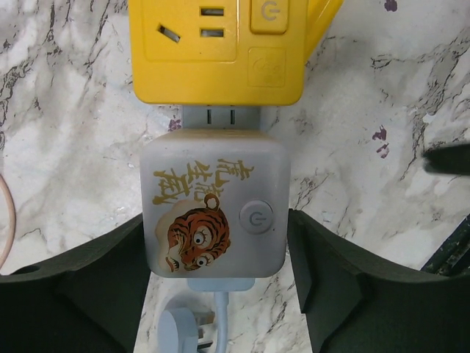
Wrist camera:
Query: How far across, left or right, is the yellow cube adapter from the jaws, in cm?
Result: Just about 0.5 centimetres to the left.
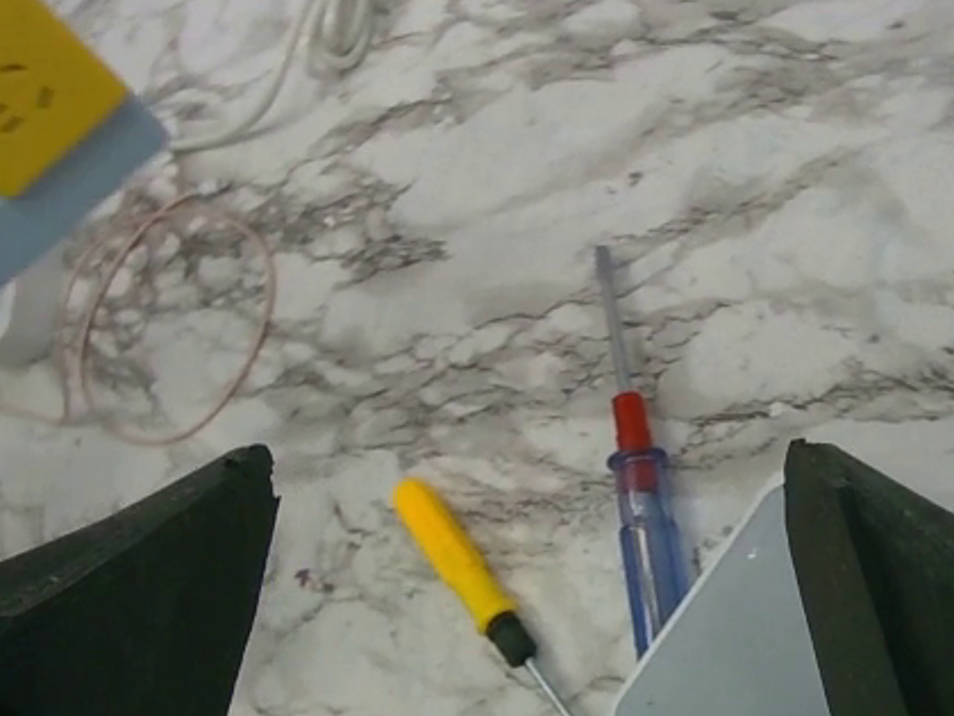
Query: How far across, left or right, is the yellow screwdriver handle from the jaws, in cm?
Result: Just about 5.2 centimetres to the left.
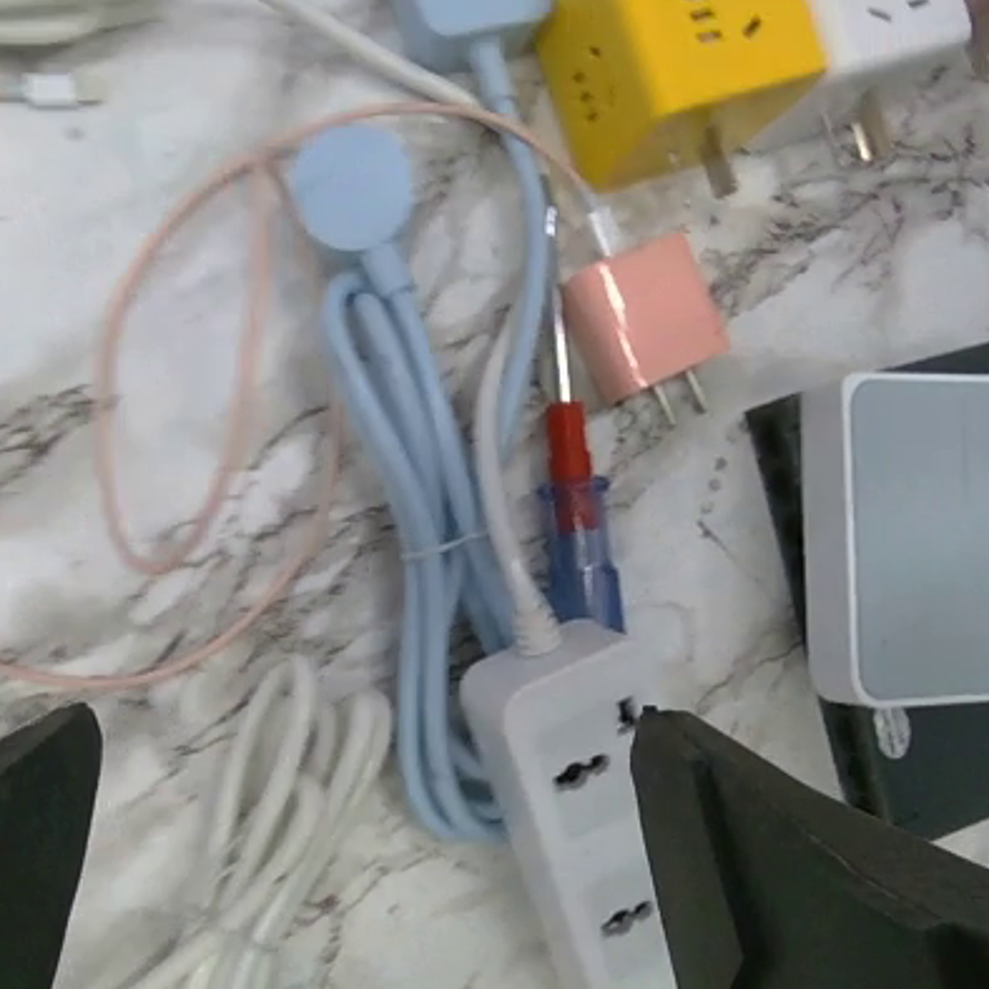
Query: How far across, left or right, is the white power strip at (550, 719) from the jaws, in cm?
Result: Just about 4.3 centimetres to the right.
